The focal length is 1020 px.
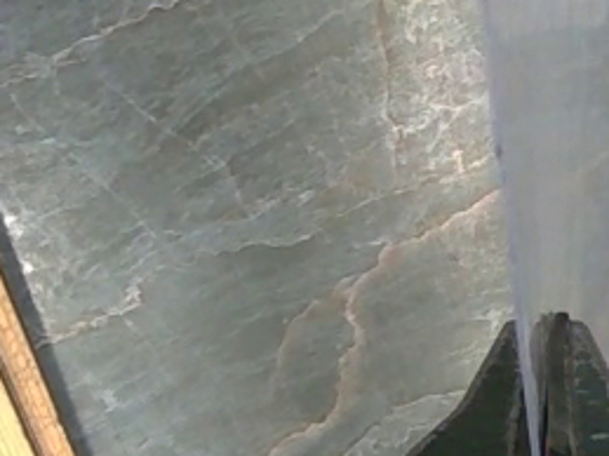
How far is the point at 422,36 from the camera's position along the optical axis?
236 mm

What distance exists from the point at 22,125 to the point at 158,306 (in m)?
0.050

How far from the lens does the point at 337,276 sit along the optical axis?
0.255m

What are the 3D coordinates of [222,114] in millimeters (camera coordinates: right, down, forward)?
(-16, -25, 231)

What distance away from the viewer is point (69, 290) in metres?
0.238

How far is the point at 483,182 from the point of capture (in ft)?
0.838

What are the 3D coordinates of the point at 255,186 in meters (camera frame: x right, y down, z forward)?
(-0.010, -0.009, 0.240)

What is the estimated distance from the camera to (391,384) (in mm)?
272

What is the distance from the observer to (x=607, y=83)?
0.253 metres

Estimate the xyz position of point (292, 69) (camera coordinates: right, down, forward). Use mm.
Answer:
(-2, -35, 231)

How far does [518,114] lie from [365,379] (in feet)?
0.261

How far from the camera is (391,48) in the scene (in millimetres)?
235

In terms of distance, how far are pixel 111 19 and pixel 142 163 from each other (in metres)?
0.031

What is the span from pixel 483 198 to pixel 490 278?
0.078 ft

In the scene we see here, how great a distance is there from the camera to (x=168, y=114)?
0.748 ft

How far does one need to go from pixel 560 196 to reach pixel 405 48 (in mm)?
61

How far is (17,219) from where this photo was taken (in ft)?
0.751
